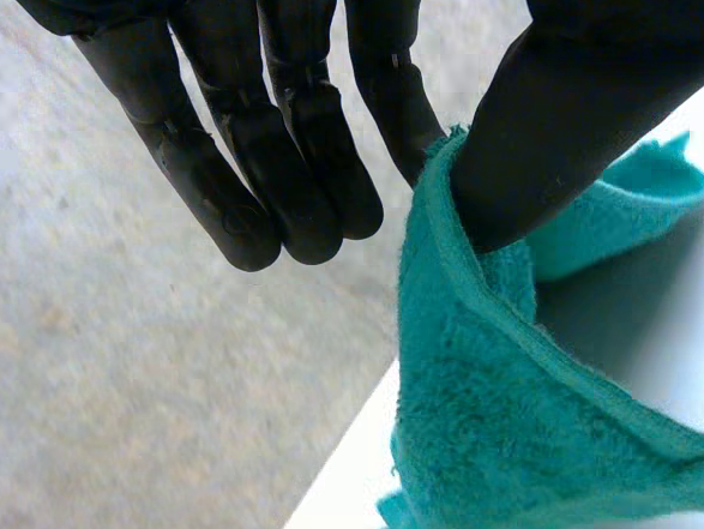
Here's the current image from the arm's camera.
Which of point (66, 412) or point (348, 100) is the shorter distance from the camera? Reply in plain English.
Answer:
The nearer one is point (66, 412).
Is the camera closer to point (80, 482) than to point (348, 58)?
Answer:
yes
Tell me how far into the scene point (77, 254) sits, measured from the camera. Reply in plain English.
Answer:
About 60.3 cm from the camera.
